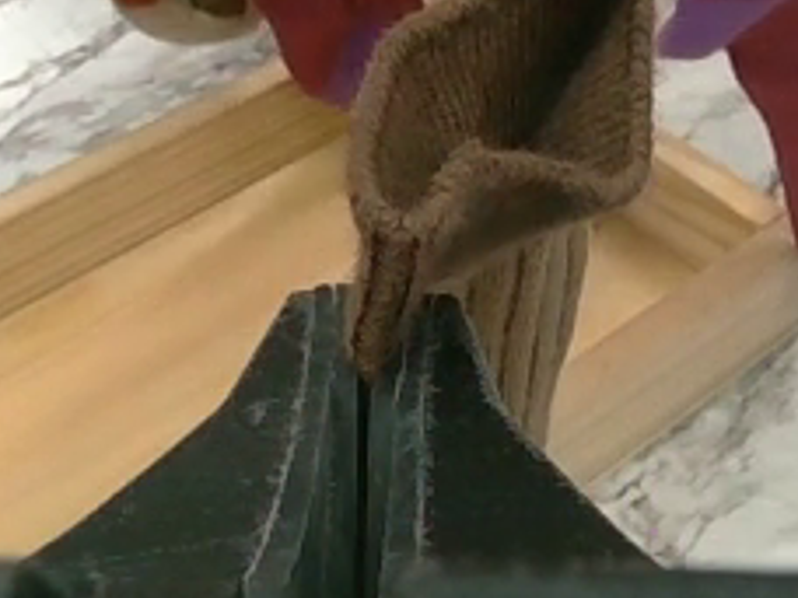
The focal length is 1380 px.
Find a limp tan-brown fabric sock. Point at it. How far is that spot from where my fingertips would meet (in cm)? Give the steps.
Where the fingertips would meet: pixel (383, 327), depth ≈ 14.9 cm
Limp tan-brown fabric sock: pixel (547, 127), depth ≈ 15.4 cm
Ahead = object depth − fingertip depth = 15.4 − 14.9 = 0.5 cm
Right of the fingertips ≈ 1.8 cm
Down from the fingertips ≈ -2.2 cm
Distance = √(ahead² + right² + down²) = √(0.5² + 1.8² + (-2.2)²) = 2.9 cm
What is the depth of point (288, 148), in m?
0.631
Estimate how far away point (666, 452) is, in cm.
50.5
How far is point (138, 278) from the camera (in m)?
0.588
